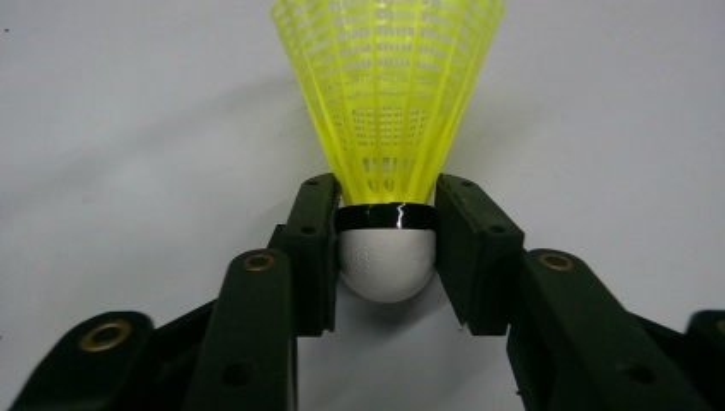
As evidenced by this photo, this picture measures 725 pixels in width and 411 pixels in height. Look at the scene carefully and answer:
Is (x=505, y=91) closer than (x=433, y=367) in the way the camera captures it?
No

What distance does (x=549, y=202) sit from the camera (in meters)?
0.120

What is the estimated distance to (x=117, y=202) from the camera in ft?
0.387

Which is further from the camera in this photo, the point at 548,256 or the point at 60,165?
the point at 60,165

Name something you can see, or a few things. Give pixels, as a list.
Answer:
- yellow plastic mesh shuttlecock [389, 110]

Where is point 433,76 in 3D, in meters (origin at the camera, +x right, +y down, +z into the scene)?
(0.016, -0.029, 0.085)

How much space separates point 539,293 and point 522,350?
16 millimetres

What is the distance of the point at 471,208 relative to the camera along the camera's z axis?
82mm

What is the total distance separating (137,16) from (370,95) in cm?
12.6

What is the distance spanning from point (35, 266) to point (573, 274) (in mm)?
142

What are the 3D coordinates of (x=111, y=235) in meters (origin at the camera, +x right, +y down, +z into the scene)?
(-0.077, 0.009, 0.114)

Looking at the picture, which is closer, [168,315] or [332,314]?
[332,314]

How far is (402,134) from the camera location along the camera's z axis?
0.287 ft

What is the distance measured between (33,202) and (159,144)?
42mm

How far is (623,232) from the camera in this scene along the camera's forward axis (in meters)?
0.116

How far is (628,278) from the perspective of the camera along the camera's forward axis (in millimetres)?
110

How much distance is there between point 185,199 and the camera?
4.68 inches

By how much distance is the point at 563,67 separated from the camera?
0.143m
